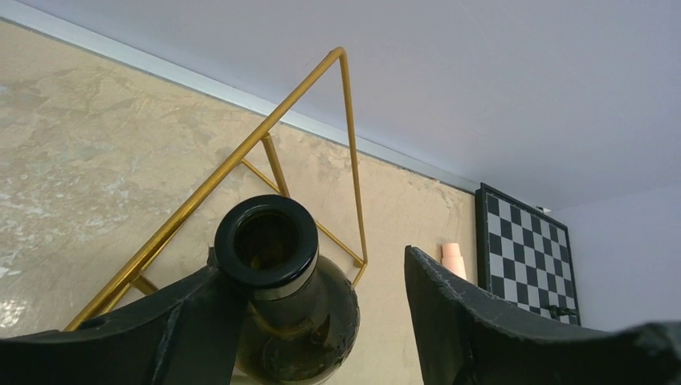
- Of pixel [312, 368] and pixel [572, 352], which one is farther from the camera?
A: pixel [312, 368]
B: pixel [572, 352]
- A
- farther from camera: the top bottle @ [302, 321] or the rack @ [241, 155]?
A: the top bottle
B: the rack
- B
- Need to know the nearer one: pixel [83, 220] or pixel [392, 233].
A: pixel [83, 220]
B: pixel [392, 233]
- A
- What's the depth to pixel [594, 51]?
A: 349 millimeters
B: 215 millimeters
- A
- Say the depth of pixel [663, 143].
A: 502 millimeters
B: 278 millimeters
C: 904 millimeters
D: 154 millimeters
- A
